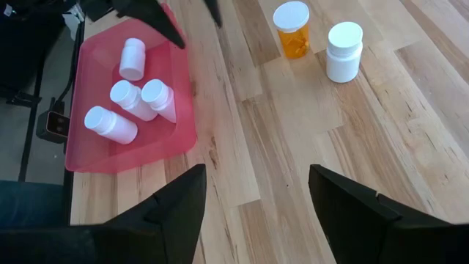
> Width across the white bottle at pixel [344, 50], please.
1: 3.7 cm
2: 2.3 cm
1
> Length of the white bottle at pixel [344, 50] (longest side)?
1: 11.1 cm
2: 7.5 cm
2
